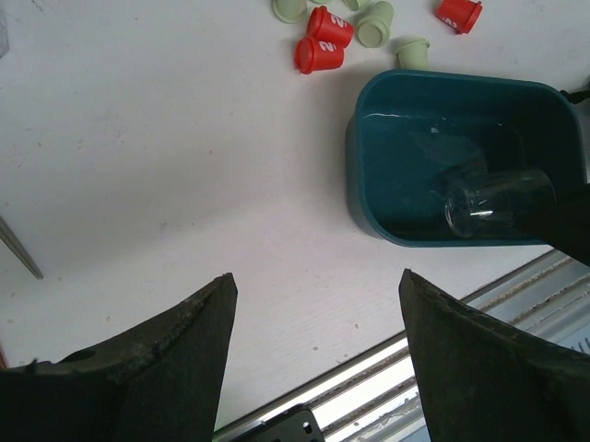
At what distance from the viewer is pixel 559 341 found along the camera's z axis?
0.412 m

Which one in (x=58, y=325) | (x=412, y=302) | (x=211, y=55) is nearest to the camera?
(x=412, y=302)

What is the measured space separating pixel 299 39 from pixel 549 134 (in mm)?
291

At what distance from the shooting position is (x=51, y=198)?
1.052 feet

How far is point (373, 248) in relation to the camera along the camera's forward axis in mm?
378

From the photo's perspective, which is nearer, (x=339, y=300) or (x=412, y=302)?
(x=412, y=302)

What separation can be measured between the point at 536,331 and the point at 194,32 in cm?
49.4

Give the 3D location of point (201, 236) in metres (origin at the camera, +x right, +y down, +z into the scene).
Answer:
(-0.090, 0.013, 0.344)

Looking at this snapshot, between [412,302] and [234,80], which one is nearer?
[412,302]

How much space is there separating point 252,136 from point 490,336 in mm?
318

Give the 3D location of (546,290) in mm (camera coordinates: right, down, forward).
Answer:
(293, 80, 418)

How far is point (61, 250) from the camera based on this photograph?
0.318m

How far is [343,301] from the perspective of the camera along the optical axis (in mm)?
366

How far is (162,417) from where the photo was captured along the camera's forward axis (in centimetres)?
7.8

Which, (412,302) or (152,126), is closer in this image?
(412,302)

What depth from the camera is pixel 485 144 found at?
41.6cm

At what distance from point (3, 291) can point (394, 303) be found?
36.2 cm

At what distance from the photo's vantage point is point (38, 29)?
33.2 centimetres

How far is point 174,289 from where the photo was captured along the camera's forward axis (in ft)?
1.098

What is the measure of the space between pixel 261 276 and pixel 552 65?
448 millimetres

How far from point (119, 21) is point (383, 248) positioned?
348 millimetres

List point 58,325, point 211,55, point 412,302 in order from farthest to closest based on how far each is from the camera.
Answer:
1. point 211,55
2. point 58,325
3. point 412,302

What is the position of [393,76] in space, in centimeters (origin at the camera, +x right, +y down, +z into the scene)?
(9.0, -13.4, 33.1)
